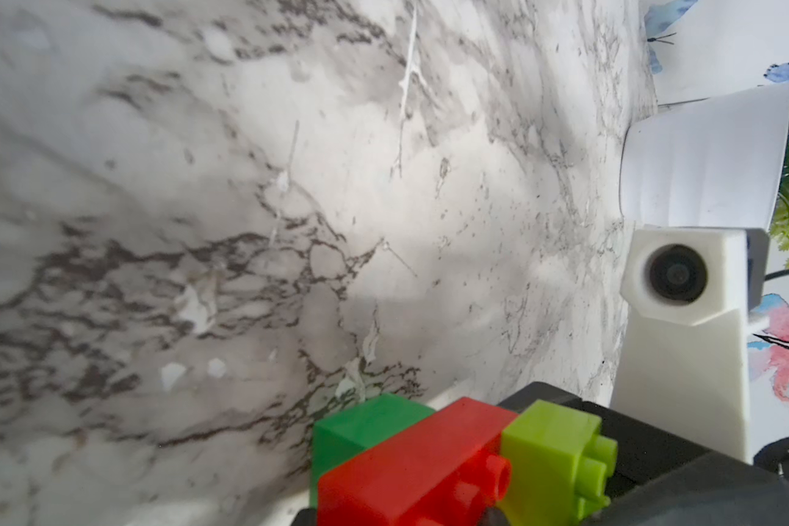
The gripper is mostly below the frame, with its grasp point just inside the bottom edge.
To line the hand up with the lime green brick near (560, 456), how far left or right, and how far up or down (centimeters)?
Answer:
right by 3.9 cm and up by 1.5 cm
Along the gripper's axis, how far is the lime green brick near (560, 456) ahead of the jaws (centimeters)?
Answer:
0.5 cm
